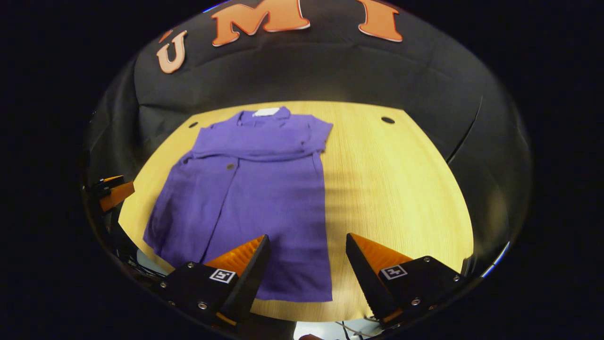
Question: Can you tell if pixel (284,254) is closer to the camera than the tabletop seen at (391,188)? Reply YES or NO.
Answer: YES

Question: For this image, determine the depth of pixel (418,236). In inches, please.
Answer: Estimated at 7.5in.

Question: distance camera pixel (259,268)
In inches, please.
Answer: That's 4.0in.

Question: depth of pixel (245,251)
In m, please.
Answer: Close to 0.112m.

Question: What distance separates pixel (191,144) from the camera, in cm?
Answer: I'd say 42.5cm.

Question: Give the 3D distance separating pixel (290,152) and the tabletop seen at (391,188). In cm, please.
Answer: My estimate is 23.4cm.

